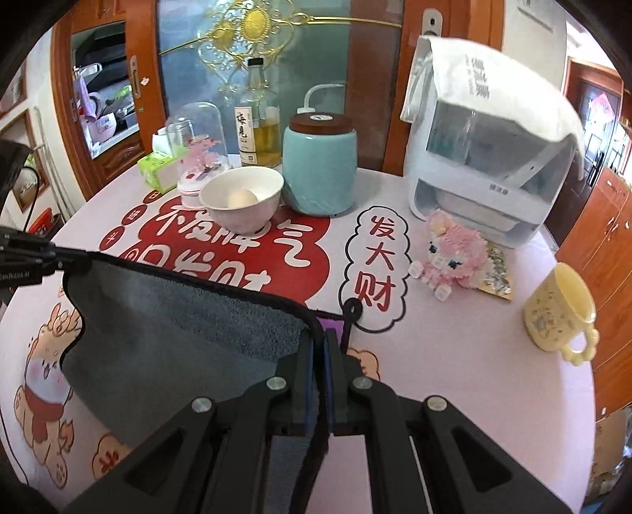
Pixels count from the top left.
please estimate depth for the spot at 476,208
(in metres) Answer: approx. 0.304 m
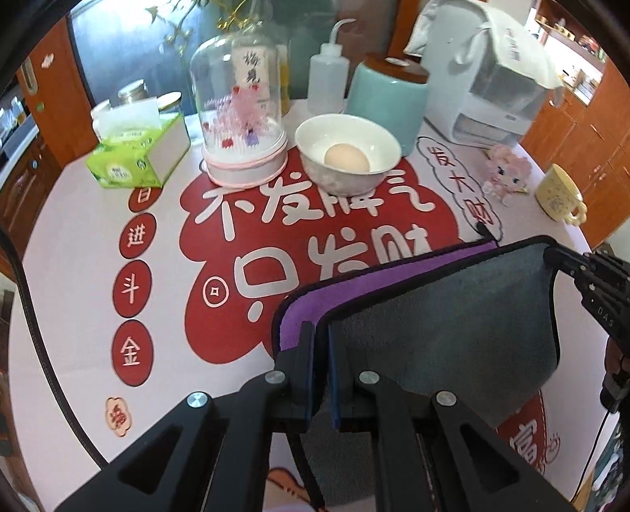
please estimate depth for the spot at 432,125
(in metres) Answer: approx. 0.405 m
